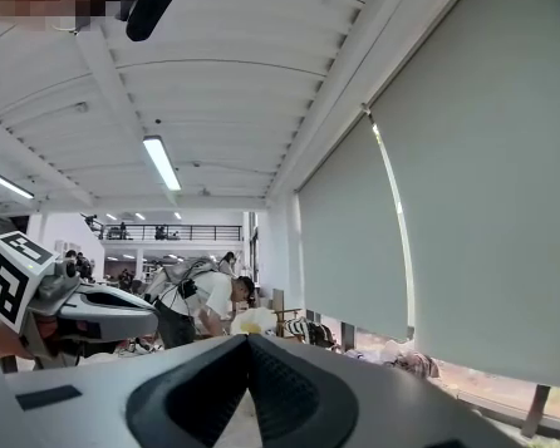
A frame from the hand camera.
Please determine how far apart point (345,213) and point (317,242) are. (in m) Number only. 0.71
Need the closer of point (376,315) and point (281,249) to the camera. point (376,315)
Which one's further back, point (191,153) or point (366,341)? point (191,153)
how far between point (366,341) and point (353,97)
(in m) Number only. 2.42
